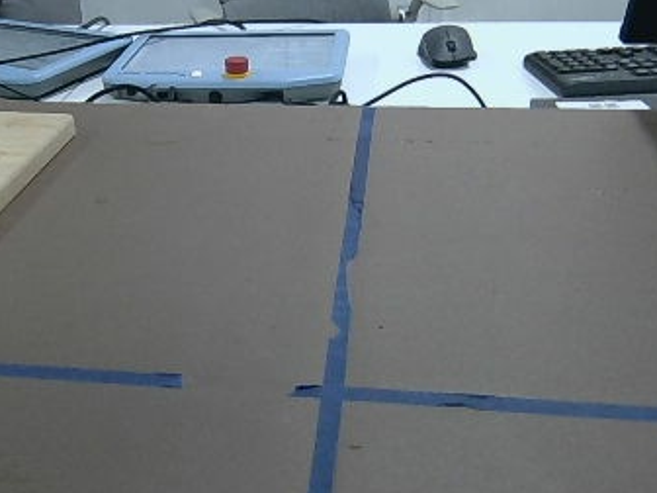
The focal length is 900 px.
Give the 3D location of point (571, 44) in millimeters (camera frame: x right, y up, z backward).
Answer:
(334, 280, -1311)

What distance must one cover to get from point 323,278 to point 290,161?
6.98 inches

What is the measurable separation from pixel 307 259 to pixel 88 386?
16.5cm

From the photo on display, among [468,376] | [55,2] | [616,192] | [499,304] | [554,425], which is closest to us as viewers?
[554,425]

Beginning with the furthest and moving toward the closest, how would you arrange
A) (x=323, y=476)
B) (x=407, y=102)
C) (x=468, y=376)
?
(x=407, y=102)
(x=468, y=376)
(x=323, y=476)

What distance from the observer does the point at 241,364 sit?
0.437 metres

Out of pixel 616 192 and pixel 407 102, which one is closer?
pixel 616 192

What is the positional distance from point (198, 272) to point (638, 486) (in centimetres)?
25.7

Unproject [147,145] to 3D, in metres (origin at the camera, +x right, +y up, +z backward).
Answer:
(-0.141, 0.079, -0.697)

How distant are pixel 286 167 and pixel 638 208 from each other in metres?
0.234

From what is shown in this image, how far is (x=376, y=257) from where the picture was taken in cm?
53.8

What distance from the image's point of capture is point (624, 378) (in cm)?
43.7

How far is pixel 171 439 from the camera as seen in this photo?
0.386 metres

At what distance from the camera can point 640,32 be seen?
0.804m

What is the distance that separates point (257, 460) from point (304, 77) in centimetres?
77.1

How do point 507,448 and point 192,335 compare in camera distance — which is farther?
point 192,335

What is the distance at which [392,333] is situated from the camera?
466mm

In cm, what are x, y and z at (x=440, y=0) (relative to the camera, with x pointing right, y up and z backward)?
(25.1, 55.8, -211.5)

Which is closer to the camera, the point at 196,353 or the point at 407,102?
the point at 196,353

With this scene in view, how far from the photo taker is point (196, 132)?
28.46 inches

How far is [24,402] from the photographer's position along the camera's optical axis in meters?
0.407

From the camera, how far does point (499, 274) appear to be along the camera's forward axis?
52.2 cm

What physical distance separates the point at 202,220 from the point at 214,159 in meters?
0.104
